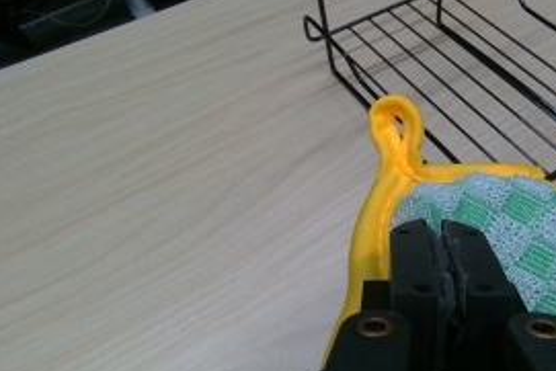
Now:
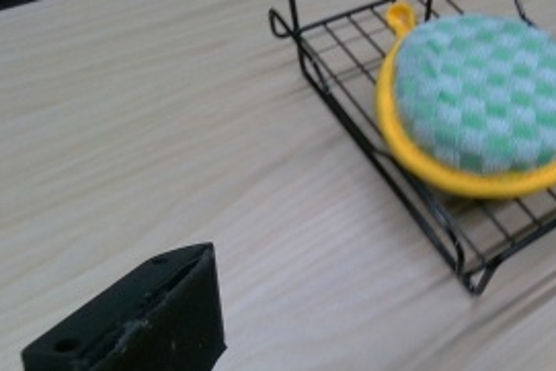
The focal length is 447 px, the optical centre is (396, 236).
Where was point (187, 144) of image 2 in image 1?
[240, 137]
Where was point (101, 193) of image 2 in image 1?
[172, 182]
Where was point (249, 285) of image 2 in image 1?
[302, 247]
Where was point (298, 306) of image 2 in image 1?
[345, 261]
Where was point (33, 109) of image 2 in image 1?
[110, 119]
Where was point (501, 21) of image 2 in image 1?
[506, 13]
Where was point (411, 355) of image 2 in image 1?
hidden
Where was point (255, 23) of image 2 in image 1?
[289, 33]
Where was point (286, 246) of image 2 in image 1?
[331, 214]
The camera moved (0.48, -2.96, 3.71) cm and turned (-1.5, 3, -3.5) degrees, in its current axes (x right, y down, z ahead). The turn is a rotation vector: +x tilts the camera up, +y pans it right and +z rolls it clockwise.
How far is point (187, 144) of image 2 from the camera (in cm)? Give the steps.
In image 1: (240, 137)
Lens distortion: small
With the camera's turn undone = (240, 137) rotated by (1.5, -3, 3.5) degrees = (219, 112)
Disparity in x = 219 - 187 = 32 px
Pixels from centre = 219 - 396 = -177 px
Depth = (focal length · move right - pixels from centre · move ahead) / disparity = (447 · 0.48 - (-177) · 3.71) / 32 = (214.56 - (-656.67)) / 32 = 871.23 / 32 = 27.2 cm
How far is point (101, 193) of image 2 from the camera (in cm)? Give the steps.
In image 1: (172, 182)
Lens distortion: small
With the camera's turn undone = (172, 182) rotated by (1.5, -3, 3.5) degrees = (145, 154)
Disparity in x = 145 - 101 = 44 px
Pixels from centre = 145 - 396 = -251 px
Depth = (focal length · move right - pixels from centre · move ahead) / disparity = (447 · 0.48 - (-251) · 3.71) / 44 = (214.56 - (-931.21)) / 44 = 1145.77 / 44 = 26.0 cm
